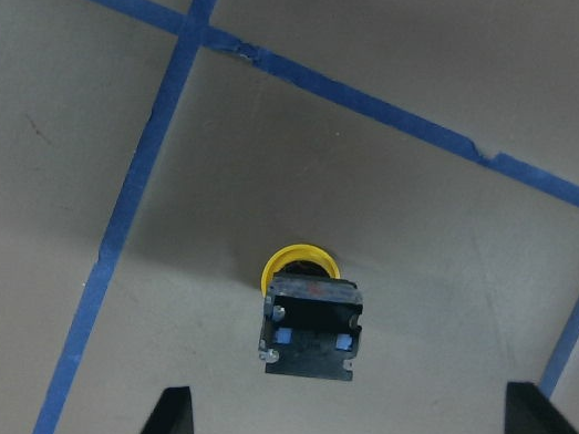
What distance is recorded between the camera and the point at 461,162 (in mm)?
247

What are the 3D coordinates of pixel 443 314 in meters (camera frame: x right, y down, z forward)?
(0.078, 0.050, 0.258)

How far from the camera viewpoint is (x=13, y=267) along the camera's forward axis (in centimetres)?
24.5

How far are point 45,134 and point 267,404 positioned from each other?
0.17 m

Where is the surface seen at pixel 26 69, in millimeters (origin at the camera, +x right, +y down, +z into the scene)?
(-118, -66, 232)

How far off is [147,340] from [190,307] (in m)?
0.03

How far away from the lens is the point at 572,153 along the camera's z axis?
249mm

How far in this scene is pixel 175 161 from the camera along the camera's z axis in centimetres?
24.1

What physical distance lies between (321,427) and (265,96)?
16.9 cm

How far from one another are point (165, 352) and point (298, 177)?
0.354ft

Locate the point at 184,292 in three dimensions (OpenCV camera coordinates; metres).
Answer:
(-0.051, 0.037, 0.251)

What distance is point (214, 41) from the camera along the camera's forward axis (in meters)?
0.23

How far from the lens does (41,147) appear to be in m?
0.24

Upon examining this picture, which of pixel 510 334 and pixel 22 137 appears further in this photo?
pixel 510 334

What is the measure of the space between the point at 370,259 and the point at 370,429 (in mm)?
90

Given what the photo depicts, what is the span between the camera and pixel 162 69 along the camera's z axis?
0.23m

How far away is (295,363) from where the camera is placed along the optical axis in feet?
0.59

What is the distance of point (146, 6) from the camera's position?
0.23 meters

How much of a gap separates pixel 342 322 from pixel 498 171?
12.5 cm

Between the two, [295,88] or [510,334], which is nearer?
[295,88]

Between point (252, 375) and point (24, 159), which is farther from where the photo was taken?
point (252, 375)
